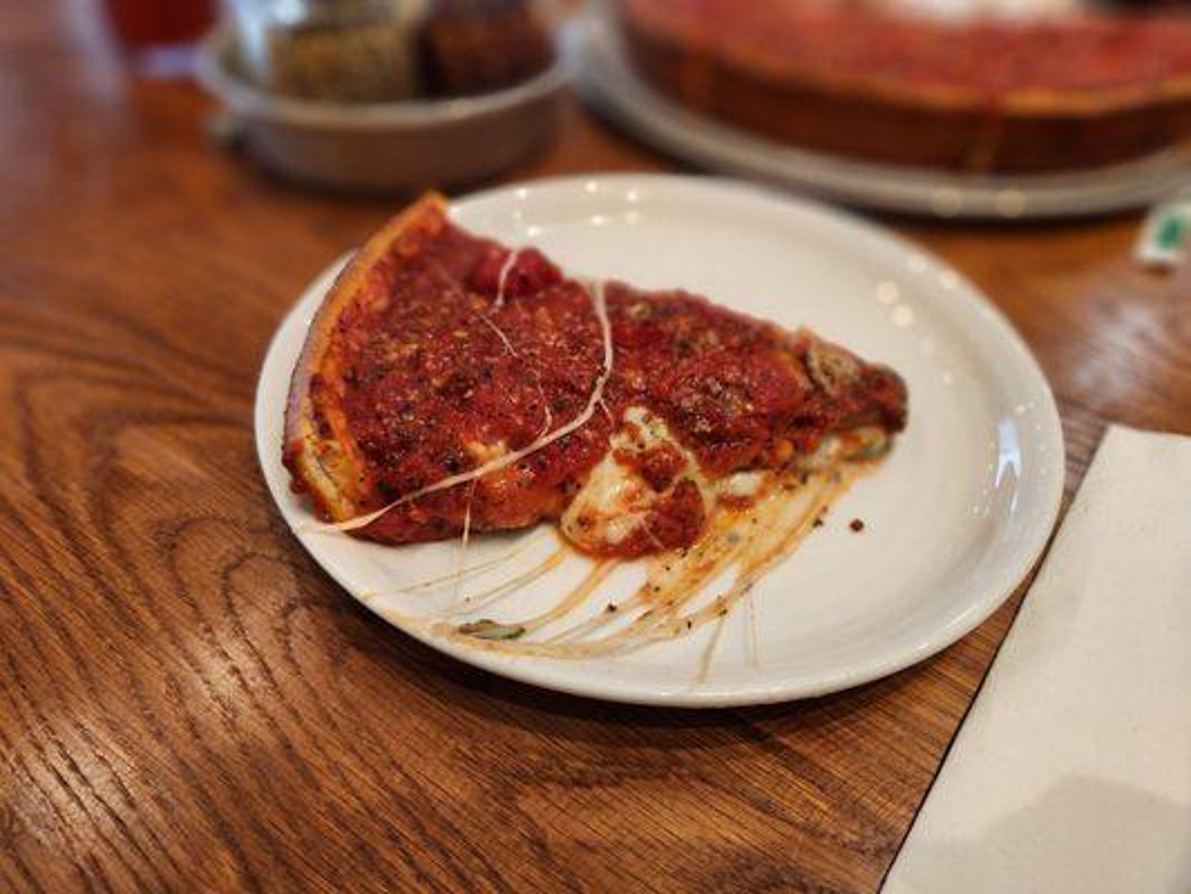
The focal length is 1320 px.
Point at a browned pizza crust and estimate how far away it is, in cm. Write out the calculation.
Position in the image: (322, 381)
Edges: (307, 492), (425, 195)
Apparent size = √((425 − 307)² + (492 − 195)²) = 320 px
True size ≈ 8.5 cm
Distance from the camera = focal length × true size ÷ apparent size = 1320 × 8.5 ÷ 320 = 35.1 cm
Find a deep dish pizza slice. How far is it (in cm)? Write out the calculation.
Position in the image: (557, 401)
Edges: (293, 378), (901, 428)
Apparent size = √((901 − 293)² + (428 − 378)²) = 610 px
True size ≈ 17.2 cm
Distance from the camera = focal length × true size ÷ apparent size = 1320 × 17.2 ÷ 610 = 37.2 cm
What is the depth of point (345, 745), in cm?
32.8
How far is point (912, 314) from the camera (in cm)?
44.0
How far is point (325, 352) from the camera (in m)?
0.36
